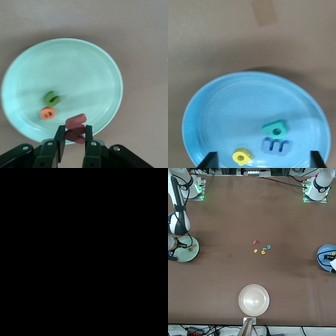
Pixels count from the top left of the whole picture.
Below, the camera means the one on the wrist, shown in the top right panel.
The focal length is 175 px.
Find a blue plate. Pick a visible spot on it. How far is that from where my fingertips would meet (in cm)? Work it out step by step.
Where the fingertips would meet: pixel (264, 156), depth ~ 16.4 cm
Blue plate: pixel (220, 111), depth ~ 23.8 cm
Ahead = object depth - fingertip depth = 23.8 - 16.4 = 7.4 cm
Right of the fingertips ~ -6.4 cm
Down from the fingertips ~ -3.4 cm
Straight-line distance = sqrt(ahead**2 + right**2 + down**2) = sqrt(7.4**2 + (-6.4)**2 + (-3.4)**2) = 10.4 cm
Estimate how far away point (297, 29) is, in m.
0.201
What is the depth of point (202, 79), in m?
0.231
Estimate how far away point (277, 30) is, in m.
0.204
